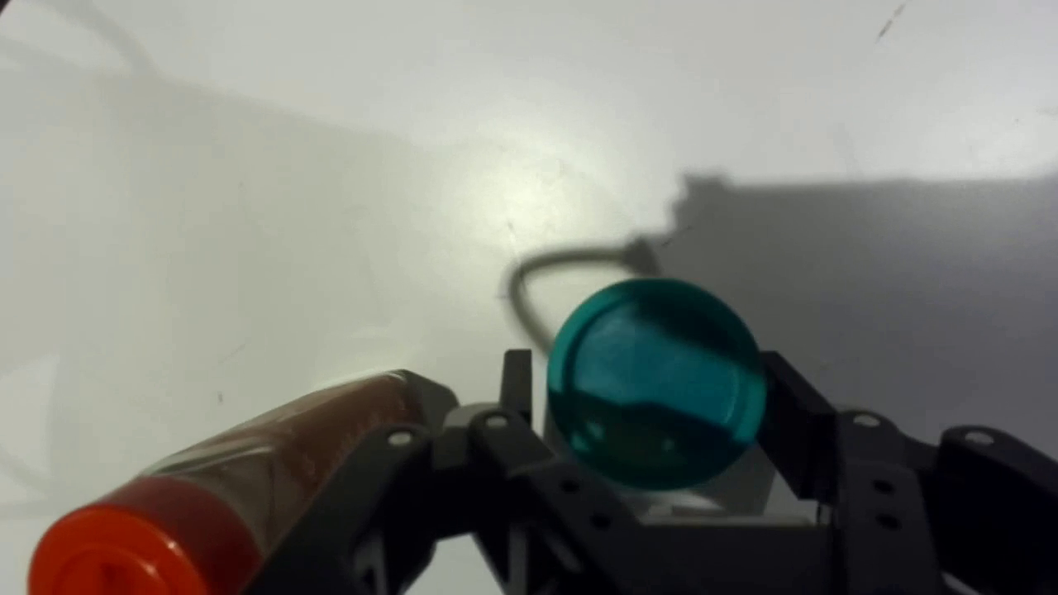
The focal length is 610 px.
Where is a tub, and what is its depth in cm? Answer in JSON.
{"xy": [658, 384], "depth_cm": 14.3}
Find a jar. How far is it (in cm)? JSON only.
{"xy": [240, 484], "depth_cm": 13.1}
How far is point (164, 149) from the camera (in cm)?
22.3
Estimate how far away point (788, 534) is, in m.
0.09
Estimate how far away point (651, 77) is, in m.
0.18
